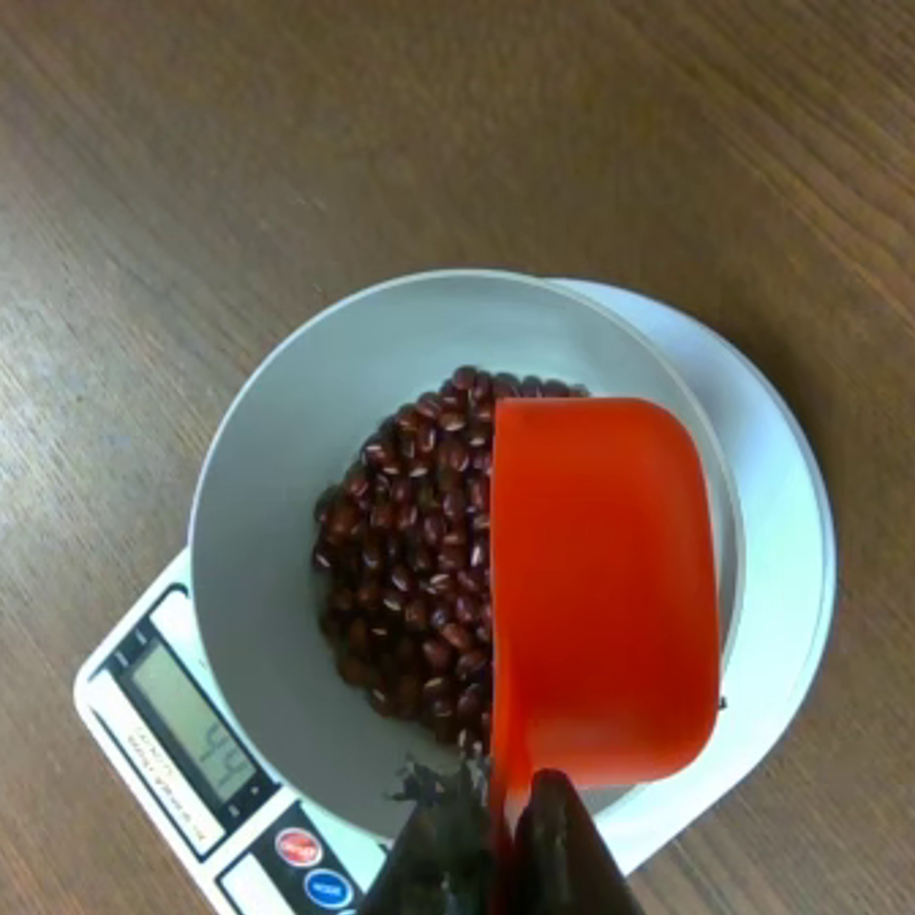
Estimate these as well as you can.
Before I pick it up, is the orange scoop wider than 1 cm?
Yes.
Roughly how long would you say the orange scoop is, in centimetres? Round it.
5 cm.
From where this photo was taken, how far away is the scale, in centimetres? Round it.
26 cm.
